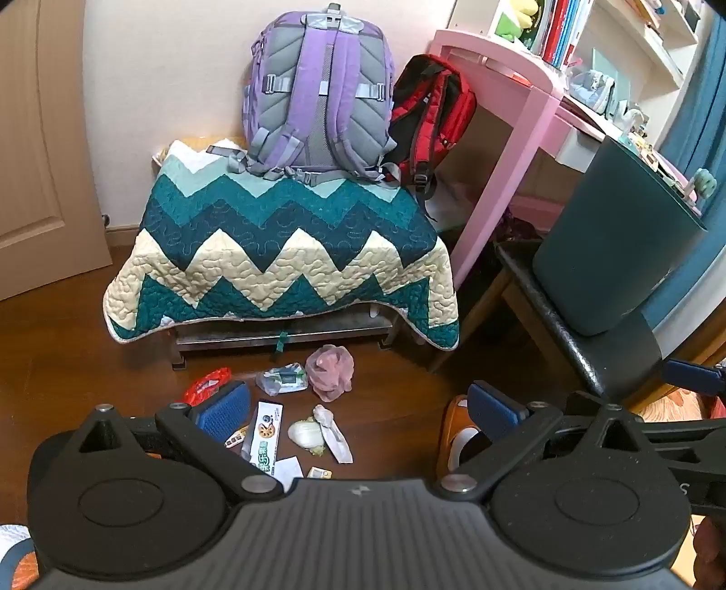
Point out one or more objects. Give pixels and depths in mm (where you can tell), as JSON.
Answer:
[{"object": "dark teal bin", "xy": [612, 245], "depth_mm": 388}, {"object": "pink desk", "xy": [512, 113], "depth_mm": 544}, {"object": "clear wrapper", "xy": [282, 377]}, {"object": "pink crumpled bag", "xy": [329, 372], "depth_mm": 747}, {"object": "door", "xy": [36, 150]}, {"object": "zigzag quilt", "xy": [282, 253], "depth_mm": 547}]

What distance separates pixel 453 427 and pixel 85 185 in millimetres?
1133

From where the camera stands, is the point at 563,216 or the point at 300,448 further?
the point at 300,448

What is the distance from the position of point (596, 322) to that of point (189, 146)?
3.092ft

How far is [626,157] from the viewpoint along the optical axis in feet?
1.070

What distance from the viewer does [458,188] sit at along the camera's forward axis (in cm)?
106.0

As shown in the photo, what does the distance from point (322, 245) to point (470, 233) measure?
325 millimetres

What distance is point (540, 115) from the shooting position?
45.9 cm

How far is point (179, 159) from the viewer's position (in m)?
0.661

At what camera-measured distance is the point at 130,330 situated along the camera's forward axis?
50.0 centimetres

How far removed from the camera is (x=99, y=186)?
749 millimetres

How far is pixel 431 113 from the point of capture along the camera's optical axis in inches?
26.60

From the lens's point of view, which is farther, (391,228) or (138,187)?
(138,187)

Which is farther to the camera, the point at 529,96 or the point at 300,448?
the point at 300,448

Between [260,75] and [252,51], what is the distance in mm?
85

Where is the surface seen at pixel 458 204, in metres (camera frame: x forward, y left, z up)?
(0.990, -0.305, 0.298)

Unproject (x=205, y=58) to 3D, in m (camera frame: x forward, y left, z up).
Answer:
(0.610, 0.374, 0.592)

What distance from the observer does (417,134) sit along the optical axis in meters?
0.694
